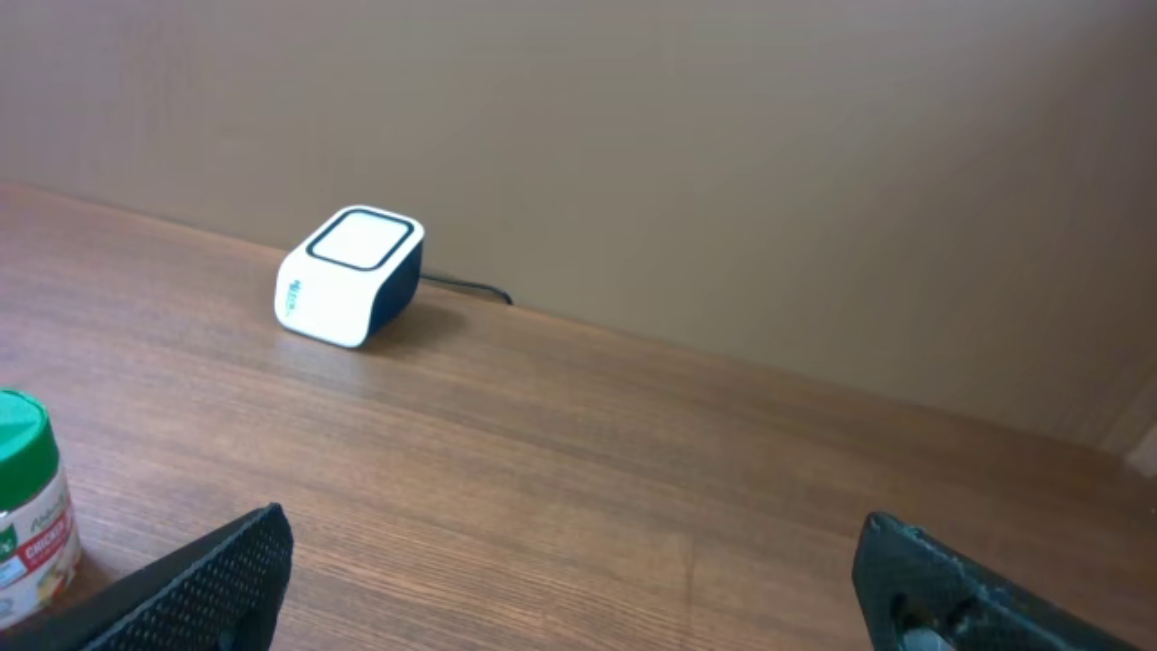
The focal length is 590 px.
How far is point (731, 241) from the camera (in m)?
0.592
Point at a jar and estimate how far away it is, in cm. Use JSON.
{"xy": [38, 523], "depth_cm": 24.1}
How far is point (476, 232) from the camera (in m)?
0.627
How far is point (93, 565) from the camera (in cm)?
27.7
